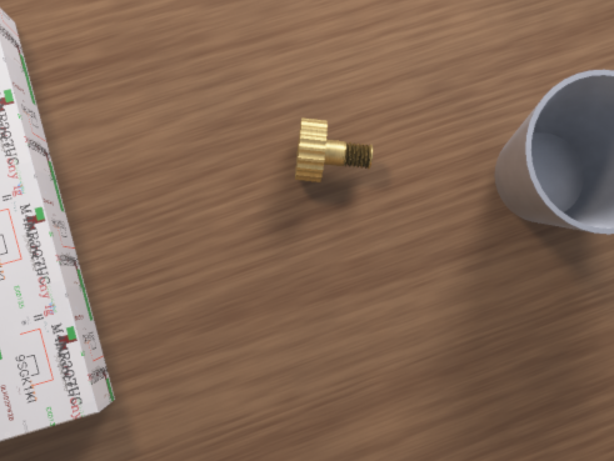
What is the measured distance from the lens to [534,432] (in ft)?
1.55

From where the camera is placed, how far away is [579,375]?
477mm

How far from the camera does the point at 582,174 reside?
482 mm

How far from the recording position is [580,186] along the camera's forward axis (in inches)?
18.95

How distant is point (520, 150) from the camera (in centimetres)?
40.0

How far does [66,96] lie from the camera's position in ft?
1.54

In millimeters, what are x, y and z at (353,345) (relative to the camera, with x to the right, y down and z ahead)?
(30, 73, 470)

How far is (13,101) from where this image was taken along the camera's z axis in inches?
16.59

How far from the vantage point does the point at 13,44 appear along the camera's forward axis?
45.1 cm

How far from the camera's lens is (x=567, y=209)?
0.48 m
